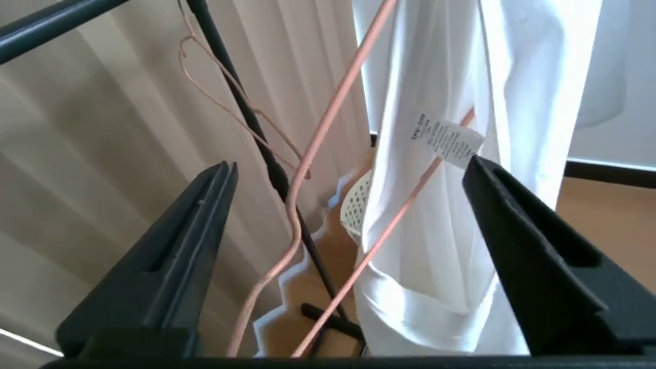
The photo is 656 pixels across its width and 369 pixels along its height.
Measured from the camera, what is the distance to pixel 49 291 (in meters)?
0.572

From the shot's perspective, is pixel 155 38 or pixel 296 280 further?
pixel 296 280

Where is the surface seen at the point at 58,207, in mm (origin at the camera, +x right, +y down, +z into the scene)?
(-442, 39, 553)

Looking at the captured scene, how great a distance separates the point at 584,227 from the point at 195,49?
4.578 ft

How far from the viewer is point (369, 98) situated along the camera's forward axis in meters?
1.609

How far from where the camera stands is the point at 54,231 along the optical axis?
1.826 feet

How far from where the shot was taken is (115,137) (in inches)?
23.62

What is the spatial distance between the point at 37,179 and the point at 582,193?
1.660 metres

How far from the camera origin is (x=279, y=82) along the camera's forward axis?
0.925 meters

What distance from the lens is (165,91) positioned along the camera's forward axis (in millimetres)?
661

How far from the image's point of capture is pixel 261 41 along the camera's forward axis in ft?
2.698

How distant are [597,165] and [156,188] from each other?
4.977ft

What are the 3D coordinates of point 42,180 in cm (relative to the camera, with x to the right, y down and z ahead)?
(-44.2, -0.5, 52.1)

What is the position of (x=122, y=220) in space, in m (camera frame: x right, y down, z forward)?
(-0.398, 0.073, 0.657)

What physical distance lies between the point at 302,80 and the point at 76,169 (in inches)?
25.82

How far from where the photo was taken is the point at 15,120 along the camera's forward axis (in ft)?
1.550

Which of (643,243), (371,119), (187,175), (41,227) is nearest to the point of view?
(41,227)

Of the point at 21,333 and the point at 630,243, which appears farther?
the point at 630,243

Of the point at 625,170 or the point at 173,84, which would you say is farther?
the point at 625,170

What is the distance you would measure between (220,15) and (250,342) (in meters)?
1.041

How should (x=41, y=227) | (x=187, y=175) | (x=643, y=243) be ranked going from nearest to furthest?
(x=41, y=227)
(x=187, y=175)
(x=643, y=243)

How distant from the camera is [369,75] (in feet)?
4.903

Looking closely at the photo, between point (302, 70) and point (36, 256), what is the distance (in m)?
0.774
